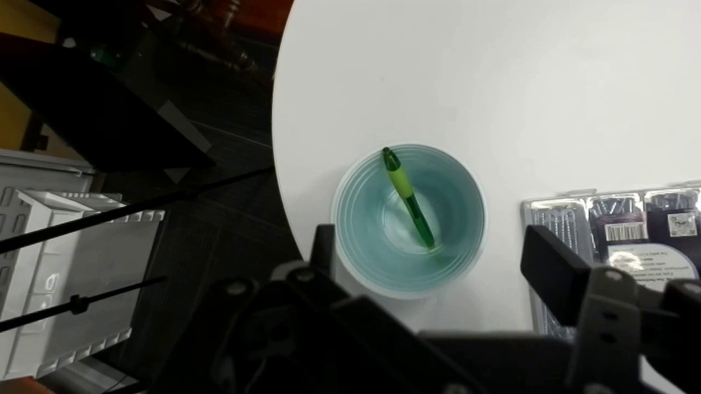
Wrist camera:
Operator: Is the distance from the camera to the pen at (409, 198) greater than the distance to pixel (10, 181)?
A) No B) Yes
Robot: A) No
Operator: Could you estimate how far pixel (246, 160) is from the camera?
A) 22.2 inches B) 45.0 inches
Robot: B) 45.0 inches
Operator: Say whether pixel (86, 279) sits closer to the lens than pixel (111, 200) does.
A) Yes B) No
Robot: A) Yes
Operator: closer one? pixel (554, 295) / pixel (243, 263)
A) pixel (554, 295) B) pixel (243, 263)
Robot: A) pixel (554, 295)
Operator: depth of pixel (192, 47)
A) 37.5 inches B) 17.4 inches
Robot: A) 37.5 inches
